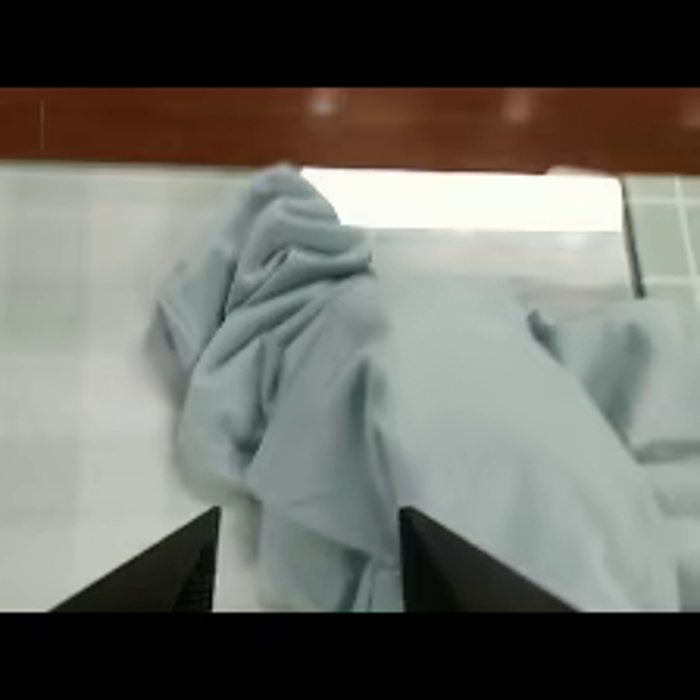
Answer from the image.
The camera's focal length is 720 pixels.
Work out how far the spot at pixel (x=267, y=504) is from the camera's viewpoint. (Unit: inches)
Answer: It's roughly 13.4 inches from the lens.
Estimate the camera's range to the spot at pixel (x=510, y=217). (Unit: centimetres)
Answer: 41.8 centimetres or so.
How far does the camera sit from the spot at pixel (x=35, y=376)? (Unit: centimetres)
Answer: 34.7 centimetres, roughly.
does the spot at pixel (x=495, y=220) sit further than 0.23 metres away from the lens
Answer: Yep.
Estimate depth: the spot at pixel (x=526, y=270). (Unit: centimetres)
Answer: Depth: 40.9 centimetres.
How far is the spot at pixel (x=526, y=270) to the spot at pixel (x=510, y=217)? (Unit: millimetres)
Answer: ~34 millimetres
